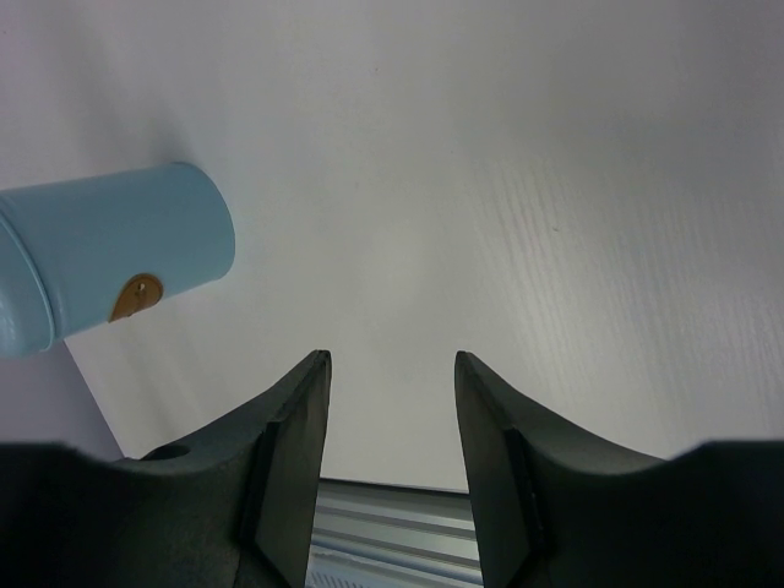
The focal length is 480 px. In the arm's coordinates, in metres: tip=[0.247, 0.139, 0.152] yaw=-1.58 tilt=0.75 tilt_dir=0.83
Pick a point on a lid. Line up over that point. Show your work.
Lid: pixel (26, 311)
Going straight down, the gripper lands at: (542, 251)
Offset right in the image ≈ -0.248 m
Offset up in the image ≈ -0.036 m
Image right, in the arm's axes = (cos(yaw), sin(yaw)) = (cos(-1.58), sin(-1.58)) = (-0.009, -1.000)
Image up, in the arm's axes = (-sin(yaw), cos(yaw)) = (1.000, -0.009)
Move = offset right * image right + offset up * image up = -0.248 * (-0.009, -1.000) + (-0.036) * (1.000, -0.009) = (-0.034, 0.248) m
New position = tip + move = (0.247, 0.139) + (-0.034, 0.248) = (0.213, 0.387) m
Length of the move = sqrt((-0.034)^2 + 0.248^2) = 0.250 m
Lined up already (within 0.02 m)? 0.250 >= 0.02, so no
